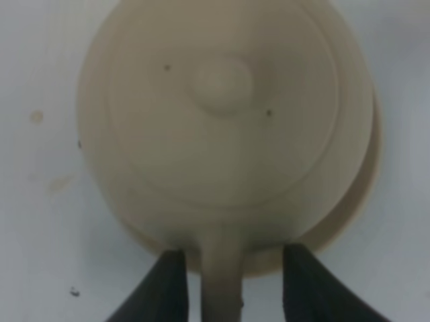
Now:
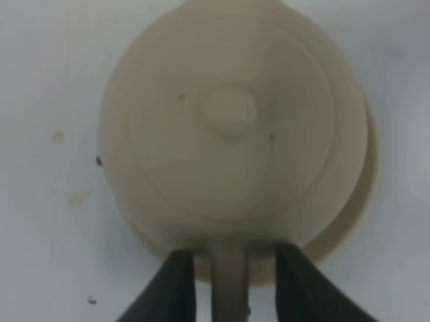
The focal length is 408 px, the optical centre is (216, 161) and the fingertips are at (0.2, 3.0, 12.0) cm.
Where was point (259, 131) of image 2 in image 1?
[255, 110]
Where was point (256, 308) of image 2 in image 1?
[249, 301]
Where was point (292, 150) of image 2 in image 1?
[291, 131]
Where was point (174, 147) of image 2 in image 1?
[161, 127]
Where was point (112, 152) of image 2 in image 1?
[91, 133]
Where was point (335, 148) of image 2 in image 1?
[338, 130]
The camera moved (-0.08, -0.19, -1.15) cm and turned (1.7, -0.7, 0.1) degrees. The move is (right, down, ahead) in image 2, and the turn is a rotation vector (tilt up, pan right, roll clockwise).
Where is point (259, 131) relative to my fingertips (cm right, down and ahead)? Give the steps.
Match in image 1: (255, 110)
Lens distortion: small
With the camera's turn undone = (255, 110) rotated by (-1.7, 0.7, -0.1) degrees = (260, 122)
Disparity in y = 122 − 131 = -9 px, too small to triangulate
Depth ≈ 13.4 cm
Right of the camera = (x − centre x) × depth ÷ focal length = (259 − 216) × 13.4 ÷ 408 = 1.4 cm
Down from the camera = (y − centre y) × depth ÷ focal length = (131 − 161) × 13.4 ÷ 408 = -1.0 cm
Offset = (right, down, depth) − fingertips = (1.4, -1.0, 13.4) − (0.2, 3.0, 12.0) = (1.2, -4.0, 1.4) cm
Would the fingertips close on that exact spot? no
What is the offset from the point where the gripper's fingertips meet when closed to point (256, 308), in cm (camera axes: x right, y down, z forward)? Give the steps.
Match in image 1: (249, 301)
Lens distortion: small
With the camera's turn undone = (249, 301) rotated by (-1.7, 0.7, -0.1) degrees = (255, 315)
Disparity in y = 315 − 308 = 7 px, too small to triangulate
Depth ≈ 16.4 cm
Right of the camera = (x − centre x) × depth ÷ focal length = (256 − 216) × 16.4 ÷ 408 = 1.6 cm
Down from the camera = (y − centre y) × depth ÷ focal length = (308 − 161) × 16.4 ÷ 408 = 5.9 cm
Offset = (right, down, depth) − fingertips = (1.6, 5.9, 16.4) − (0.2, 3.0, 12.0) = (1.4, 2.9, 4.4) cm
Would the fingertips close on that exact spot? no
